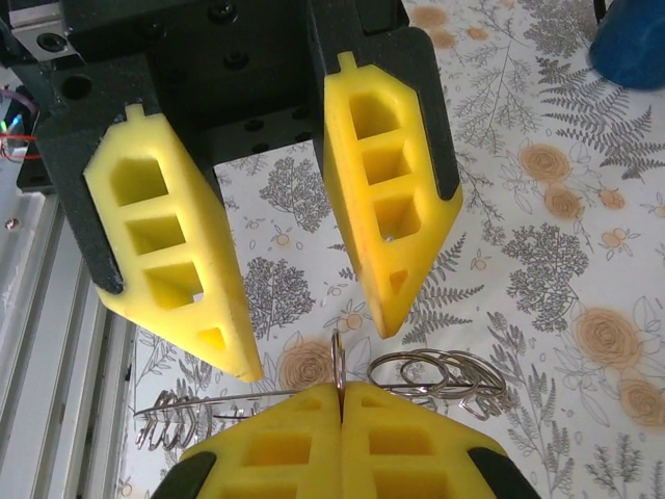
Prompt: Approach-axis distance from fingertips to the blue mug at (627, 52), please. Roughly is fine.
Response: Approximately 0.32 metres.

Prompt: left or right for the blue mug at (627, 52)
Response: Right!

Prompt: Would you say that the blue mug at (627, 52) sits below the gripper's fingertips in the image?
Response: No.

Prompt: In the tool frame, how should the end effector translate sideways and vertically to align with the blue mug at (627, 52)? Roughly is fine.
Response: 0.26 metres right, 0.08 metres up.

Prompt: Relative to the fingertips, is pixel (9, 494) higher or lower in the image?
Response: Lower.

